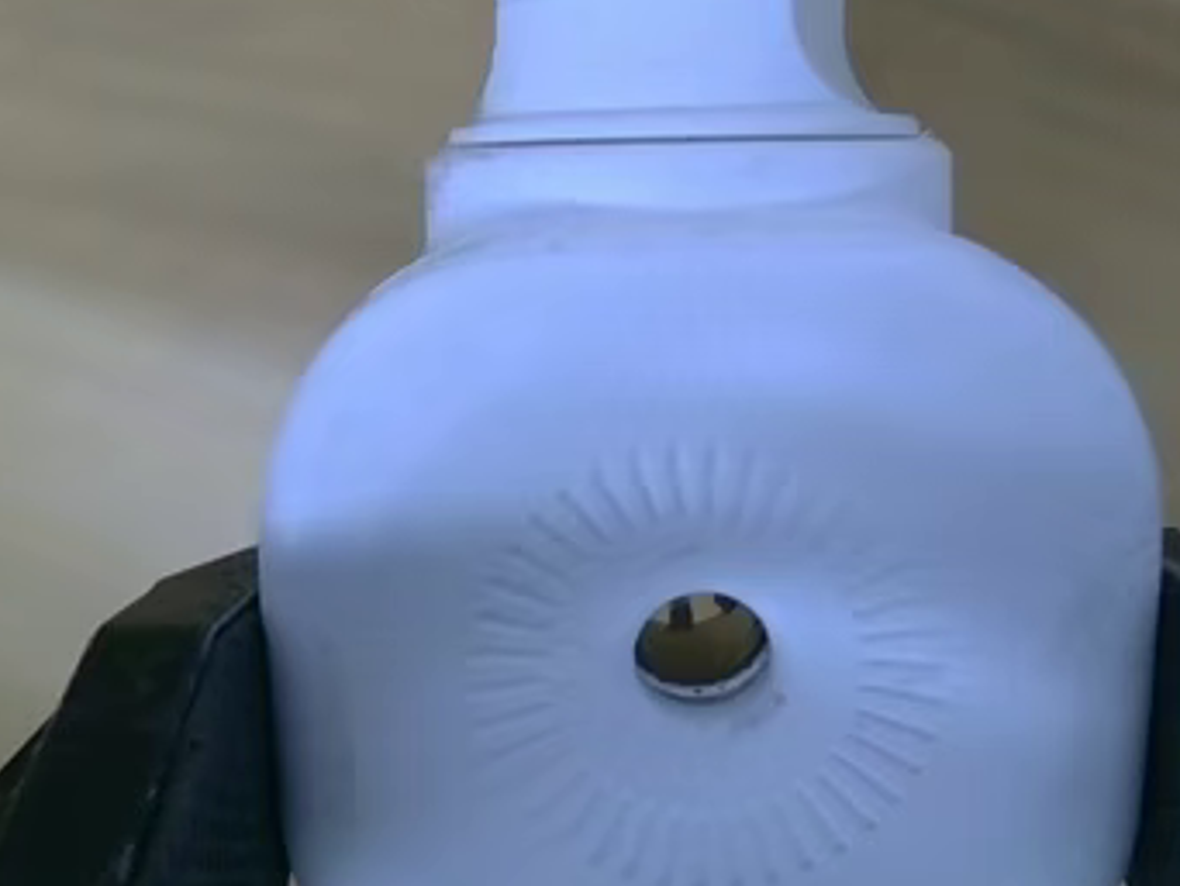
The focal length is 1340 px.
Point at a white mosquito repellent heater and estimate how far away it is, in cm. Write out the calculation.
Location: (709, 525)
Endpoints: (317, 355), (1145, 433)
Apparent size = √((1145 − 317)² + (433 − 355)²) = 832 px
True size ≈ 5.1 cm
Distance = focal length × true size / apparent size = 1340 × 5.1 / 832 = 8.2 cm
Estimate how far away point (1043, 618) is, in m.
0.081
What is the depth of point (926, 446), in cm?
7.9
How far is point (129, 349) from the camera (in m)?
0.143
